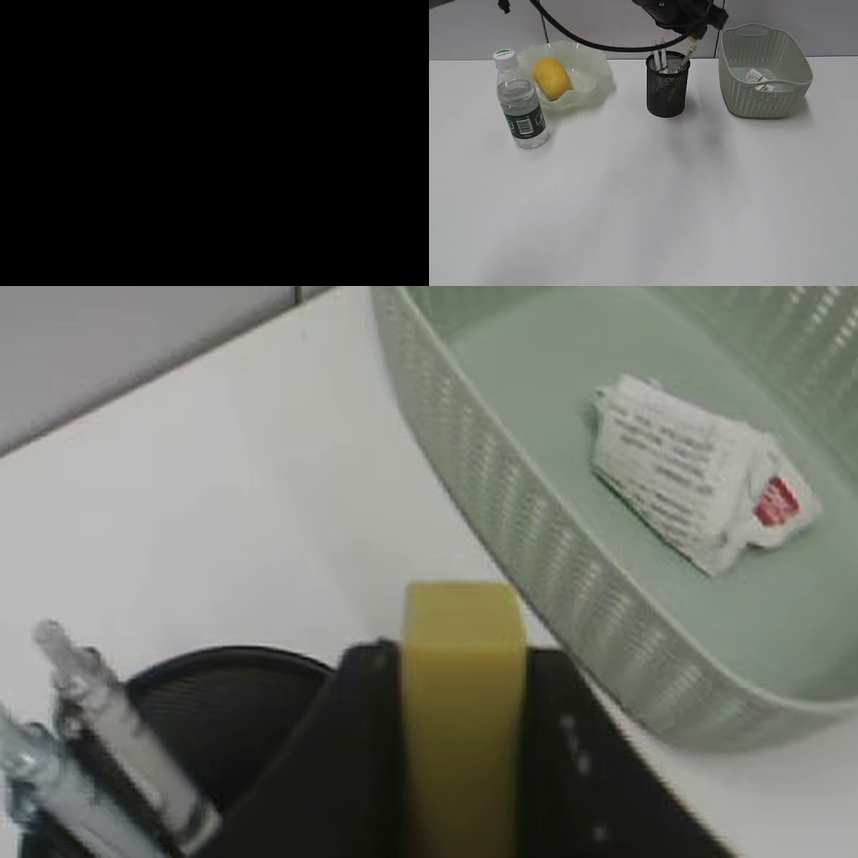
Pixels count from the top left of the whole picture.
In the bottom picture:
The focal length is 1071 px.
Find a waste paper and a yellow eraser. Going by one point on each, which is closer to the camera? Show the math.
Waste paper: pixel (699, 472), depth ≈ 35.5 cm
Yellow eraser: pixel (459, 764), depth ≈ 10.5 cm
Depths: 10.5 < 35.5
Closer: yellow eraser
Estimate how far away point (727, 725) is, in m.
0.279
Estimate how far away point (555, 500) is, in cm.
27.7
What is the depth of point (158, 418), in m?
0.387
